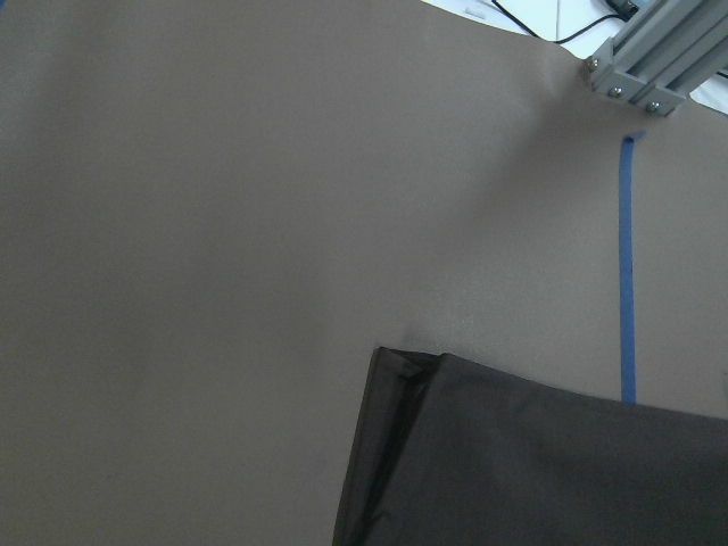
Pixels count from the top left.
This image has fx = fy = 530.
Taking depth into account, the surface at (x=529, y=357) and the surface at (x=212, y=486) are 0.184 metres apart.
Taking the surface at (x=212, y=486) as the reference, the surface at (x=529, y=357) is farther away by 0.065 metres.
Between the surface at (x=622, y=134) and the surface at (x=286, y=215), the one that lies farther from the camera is the surface at (x=622, y=134).
